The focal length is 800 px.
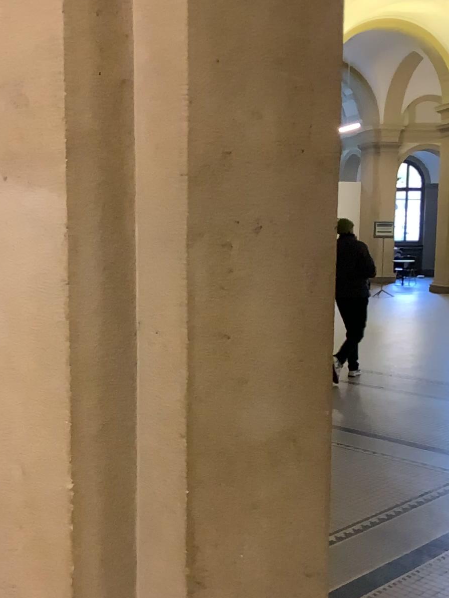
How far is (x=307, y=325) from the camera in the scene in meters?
2.01

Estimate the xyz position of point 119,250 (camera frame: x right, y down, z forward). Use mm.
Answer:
(-243, -112, 1844)

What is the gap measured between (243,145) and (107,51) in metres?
0.36

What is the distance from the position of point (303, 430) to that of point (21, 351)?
74 cm

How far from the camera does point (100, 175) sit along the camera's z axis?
1805 millimetres

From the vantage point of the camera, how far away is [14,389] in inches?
76.7

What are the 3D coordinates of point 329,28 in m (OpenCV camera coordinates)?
(0.26, -0.65, 1.96)

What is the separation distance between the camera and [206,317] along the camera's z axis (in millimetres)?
1799

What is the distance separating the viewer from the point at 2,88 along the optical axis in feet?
6.20

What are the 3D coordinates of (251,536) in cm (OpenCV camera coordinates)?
(7, 58, 194)

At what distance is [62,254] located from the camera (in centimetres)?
172

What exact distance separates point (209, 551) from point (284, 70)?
115 cm

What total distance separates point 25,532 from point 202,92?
114 centimetres

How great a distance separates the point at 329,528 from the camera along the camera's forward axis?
13.9ft

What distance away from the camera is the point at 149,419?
71.4 inches

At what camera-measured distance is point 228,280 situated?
1.84 metres
